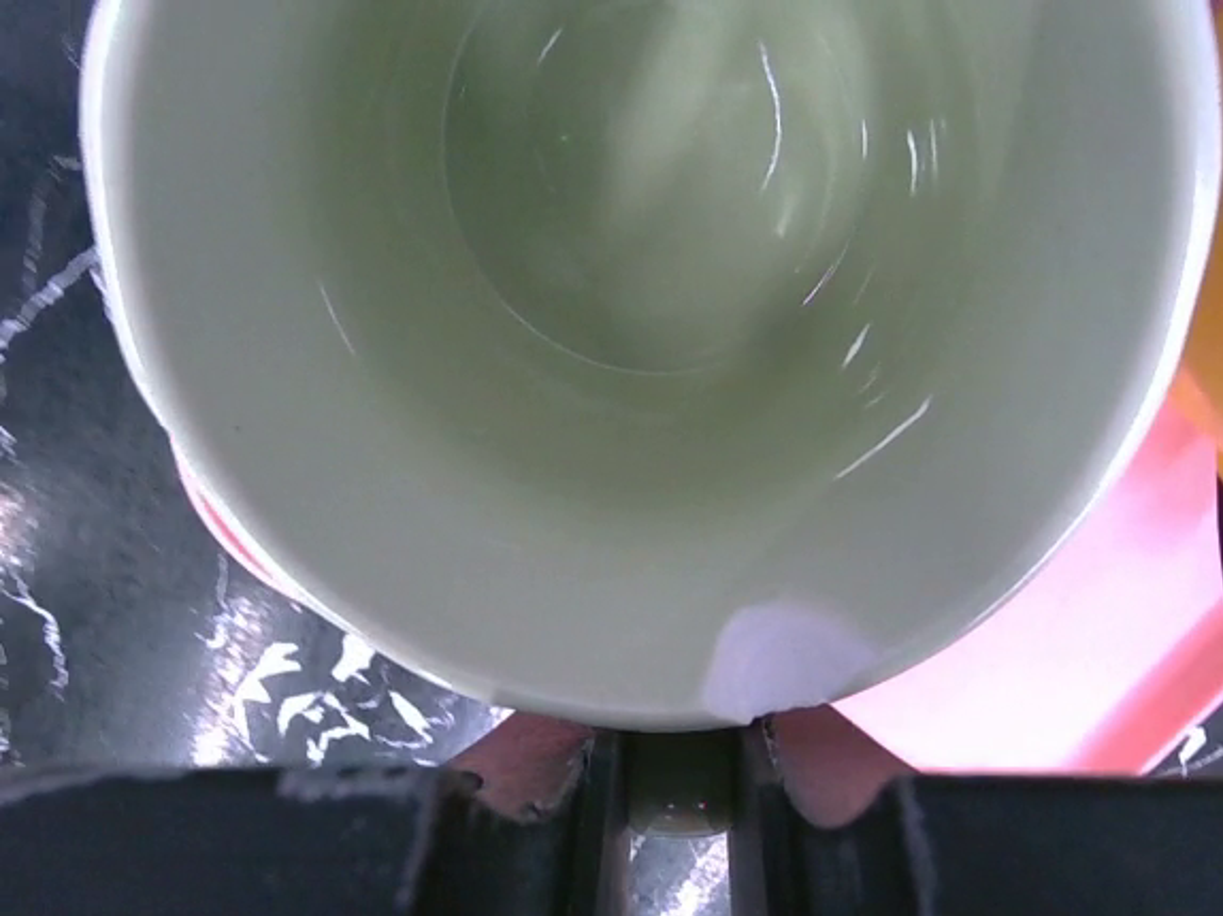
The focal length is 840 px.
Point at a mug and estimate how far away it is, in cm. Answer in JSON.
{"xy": [655, 361], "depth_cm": 13.9}
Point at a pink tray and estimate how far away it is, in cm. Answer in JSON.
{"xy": [1111, 655], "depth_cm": 19.1}
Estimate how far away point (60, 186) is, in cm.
14.9
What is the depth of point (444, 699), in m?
0.201
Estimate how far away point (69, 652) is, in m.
0.196
